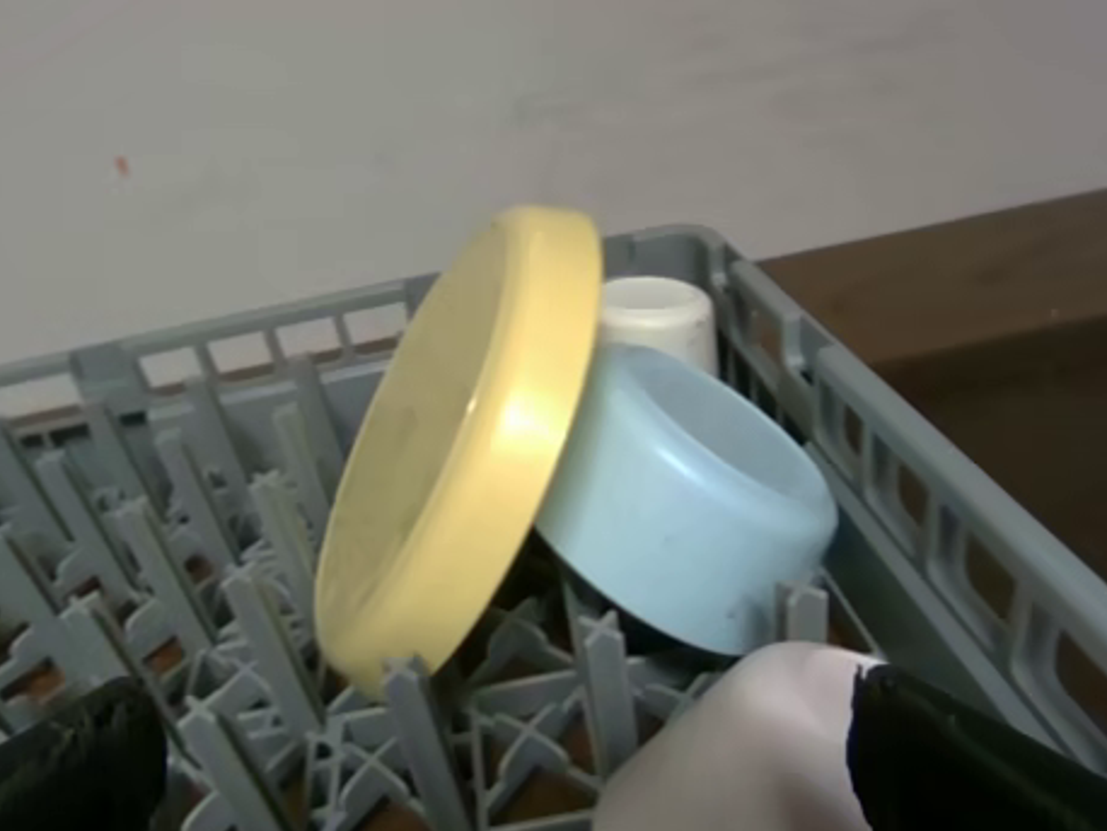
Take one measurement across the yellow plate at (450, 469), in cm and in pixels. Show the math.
Physical size ~ 16.0 cm
Edge pixels: (356, 685), (559, 210)
Size in pixels = sqrt((559 - 356)**2 + (685 - 210)**2) = 517 px
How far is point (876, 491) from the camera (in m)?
0.261
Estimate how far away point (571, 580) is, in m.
0.254
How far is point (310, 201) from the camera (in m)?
0.558
